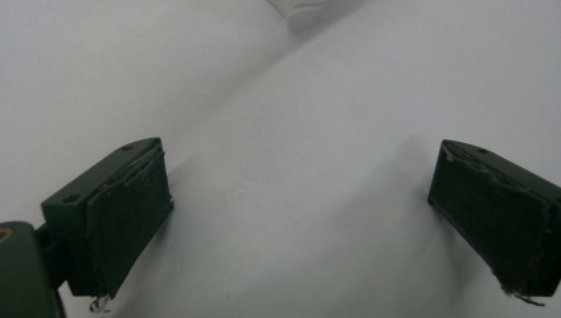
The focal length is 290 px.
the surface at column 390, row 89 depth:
118 mm
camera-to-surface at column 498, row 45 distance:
130 mm
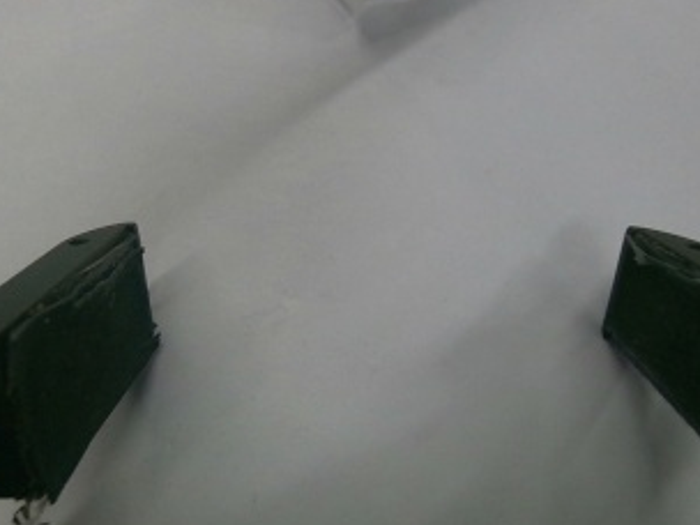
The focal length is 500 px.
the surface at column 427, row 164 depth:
114 mm
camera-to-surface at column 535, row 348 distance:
98 mm
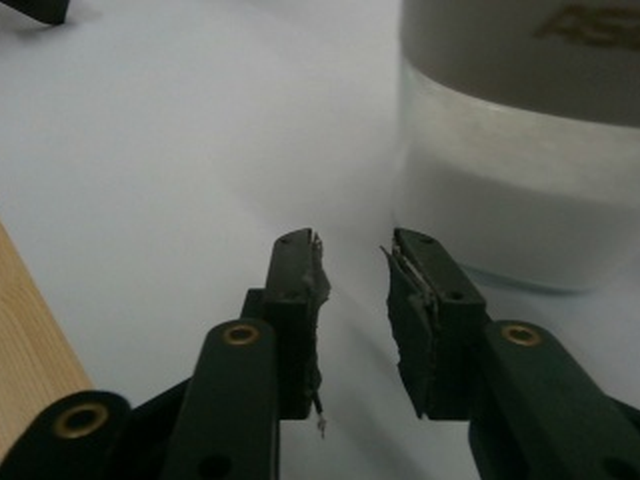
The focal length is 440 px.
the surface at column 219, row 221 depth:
162 mm
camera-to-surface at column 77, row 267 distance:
158 mm
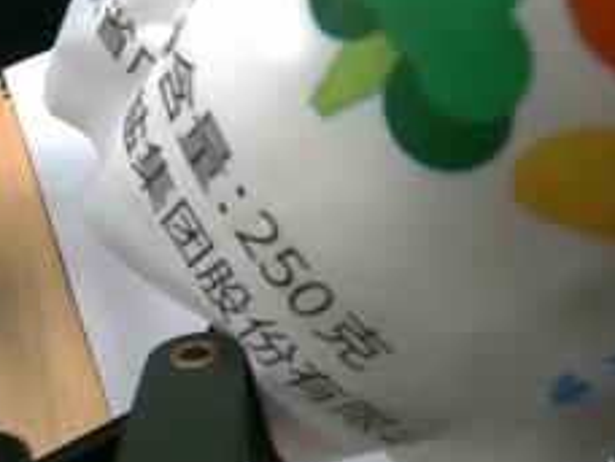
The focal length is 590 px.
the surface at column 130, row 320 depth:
196 mm
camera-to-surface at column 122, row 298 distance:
205 mm
